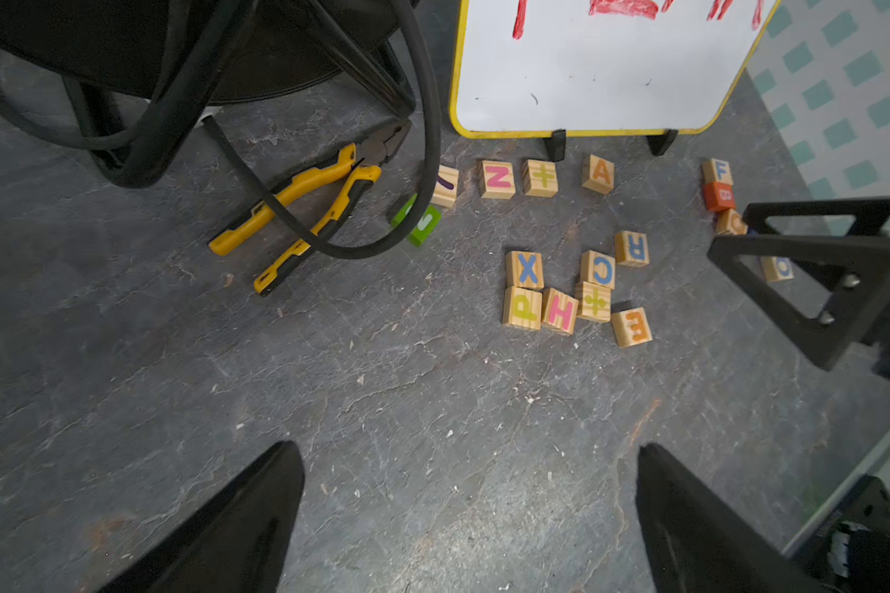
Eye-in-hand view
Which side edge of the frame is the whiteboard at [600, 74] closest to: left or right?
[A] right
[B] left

[A] right

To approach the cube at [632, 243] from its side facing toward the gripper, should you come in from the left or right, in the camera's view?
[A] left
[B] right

[A] left

